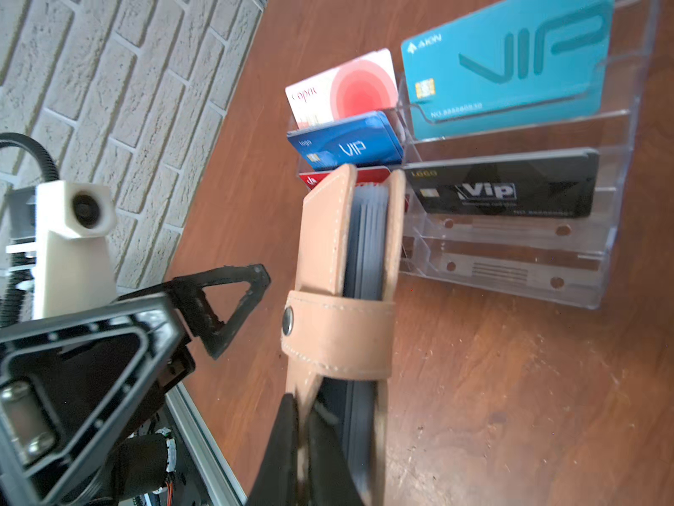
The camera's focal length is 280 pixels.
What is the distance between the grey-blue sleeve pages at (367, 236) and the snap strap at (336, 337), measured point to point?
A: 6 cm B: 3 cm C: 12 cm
B
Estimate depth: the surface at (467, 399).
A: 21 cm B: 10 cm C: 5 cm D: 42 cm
A
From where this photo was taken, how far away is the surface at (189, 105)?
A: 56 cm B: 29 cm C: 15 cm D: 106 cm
A
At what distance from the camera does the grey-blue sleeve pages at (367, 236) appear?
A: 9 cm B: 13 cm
A
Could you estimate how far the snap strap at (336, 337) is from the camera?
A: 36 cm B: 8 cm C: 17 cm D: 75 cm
B
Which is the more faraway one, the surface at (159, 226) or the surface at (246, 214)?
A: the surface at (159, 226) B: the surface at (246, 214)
A
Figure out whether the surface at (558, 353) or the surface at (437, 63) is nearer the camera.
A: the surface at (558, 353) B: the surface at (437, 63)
B
